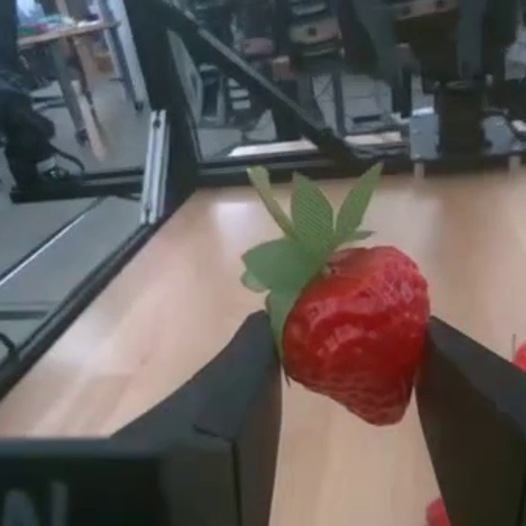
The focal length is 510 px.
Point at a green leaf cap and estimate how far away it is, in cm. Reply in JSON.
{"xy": [284, 261], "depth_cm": 10.6}
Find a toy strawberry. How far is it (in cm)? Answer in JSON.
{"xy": [347, 300], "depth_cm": 8.9}
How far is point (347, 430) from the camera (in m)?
0.287
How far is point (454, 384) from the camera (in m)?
0.080
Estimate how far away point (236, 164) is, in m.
0.715
